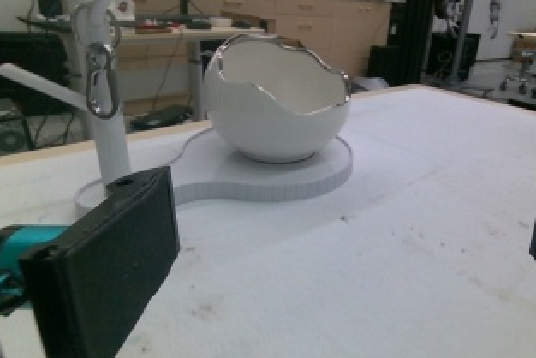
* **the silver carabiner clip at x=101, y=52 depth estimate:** 23.1 centimetres
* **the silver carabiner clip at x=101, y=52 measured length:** 4.8 centimetres
